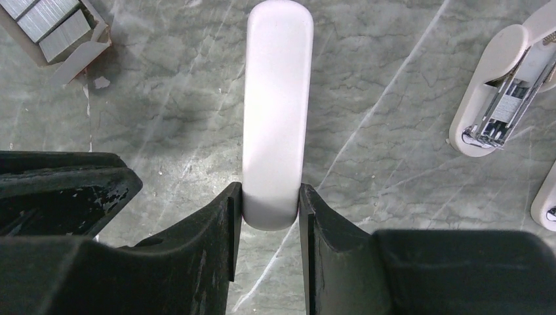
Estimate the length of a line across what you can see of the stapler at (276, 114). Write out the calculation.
Actual size ≈ 2.7 cm
Edge pixels: (244, 113), (306, 116)
Size in the image = √((306 − 244)² + (116 − 113)²) = 62 px
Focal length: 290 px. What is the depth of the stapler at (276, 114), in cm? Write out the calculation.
Distance from the camera = focal length × actual size ÷ size in the image = 290 × 2.7 ÷ 62 = 12.6 cm
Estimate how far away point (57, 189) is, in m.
0.09
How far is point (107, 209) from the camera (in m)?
0.11
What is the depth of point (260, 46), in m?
0.12
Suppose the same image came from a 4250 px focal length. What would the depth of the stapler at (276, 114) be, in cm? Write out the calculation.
Distance from the camera = focal length × actual size ÷ size in the image = 4250 × 2.7 ÷ 62 = 185.1 cm
